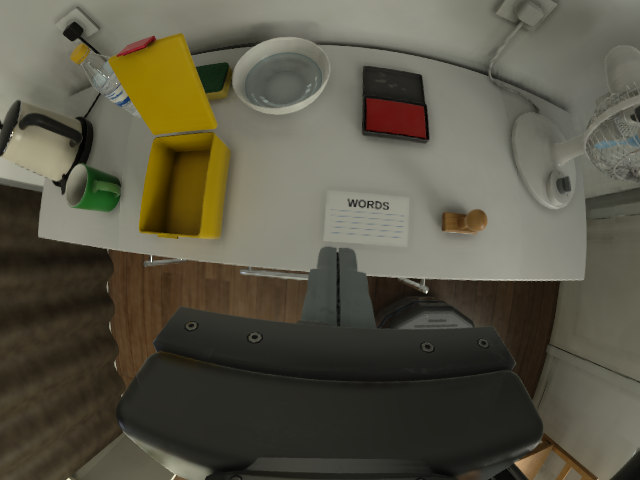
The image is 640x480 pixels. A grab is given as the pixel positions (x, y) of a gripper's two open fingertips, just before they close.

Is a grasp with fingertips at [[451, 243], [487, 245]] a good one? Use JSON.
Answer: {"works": false, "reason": "misses"}

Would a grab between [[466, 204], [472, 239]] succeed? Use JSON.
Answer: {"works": true}

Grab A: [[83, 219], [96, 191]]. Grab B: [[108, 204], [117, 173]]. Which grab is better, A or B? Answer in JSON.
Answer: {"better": "B", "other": "finger_hits_object"}

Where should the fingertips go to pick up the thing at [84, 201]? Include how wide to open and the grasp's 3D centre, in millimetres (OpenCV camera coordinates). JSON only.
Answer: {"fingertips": [[90, 213], [101, 166]], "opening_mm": 86, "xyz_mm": [-396, -89, 324]}

